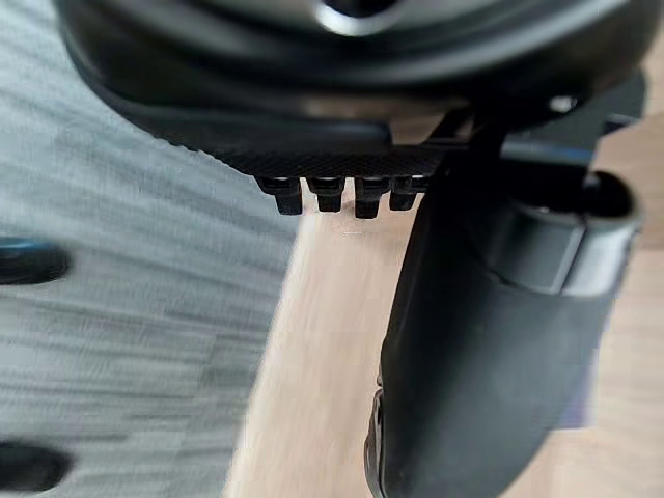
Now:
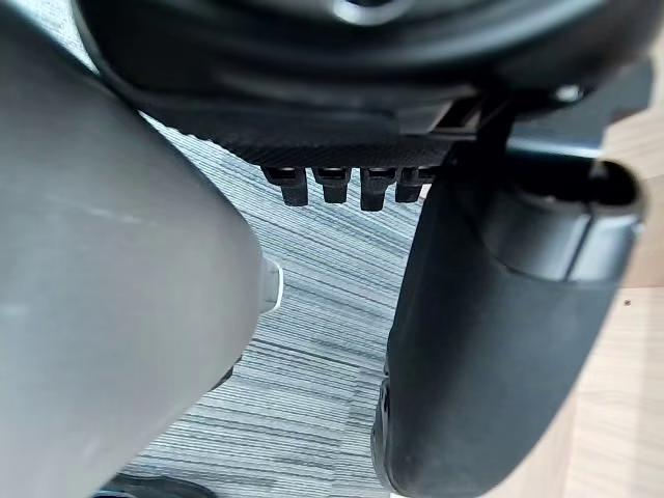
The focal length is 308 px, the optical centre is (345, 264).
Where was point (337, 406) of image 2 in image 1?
[189, 371]
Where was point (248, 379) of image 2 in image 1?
[92, 353]
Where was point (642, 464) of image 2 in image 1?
hidden
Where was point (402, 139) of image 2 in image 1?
on the gripper
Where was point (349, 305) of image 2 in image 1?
[202, 284]
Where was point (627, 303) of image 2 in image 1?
hidden
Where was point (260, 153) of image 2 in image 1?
on the gripper
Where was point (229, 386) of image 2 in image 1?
[72, 360]
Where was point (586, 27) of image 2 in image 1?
on the gripper
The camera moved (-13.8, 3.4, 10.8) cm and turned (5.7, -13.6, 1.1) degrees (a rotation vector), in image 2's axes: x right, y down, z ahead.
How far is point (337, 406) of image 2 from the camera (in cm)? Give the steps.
In image 1: (189, 371)
Lens distortion: small
Corrected for the turn = (189, 371) rotated by (-5.7, 13.6, -1.1) degrees = (271, 398)
Parallax in x = 271 − 337 = -66 px
Pixels from centre = 271 − 345 = -74 px
Depth = (focal length × move right − pixels from centre × move ahead) ÷ parallax = (308 × (-13.8) − (-74) × 10.8) ÷ (-66) = (-4250.4 − (-799.2)) ÷ (-66) = -3451.2 ÷ (-66) = 52.3 cm
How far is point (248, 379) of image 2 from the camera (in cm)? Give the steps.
In image 1: (92, 353)
Lens distortion: small
Corrected for the turn = (92, 353) rotated by (-5.7, 13.6, -1.1) degrees = (192, 375)
Parallax in x = 192 − 248 = -56 px
Pixels from centre = 192 − 345 = -153 px
Depth = (focal length × move right − pixels from centre × move ahead) ÷ parallax = (308 × (-13.8) − (-153) × 10.8) ÷ (-56) = (-4250.4 − (-1652.4)) ÷ (-56) = -2598 ÷ (-56) = 46.4 cm
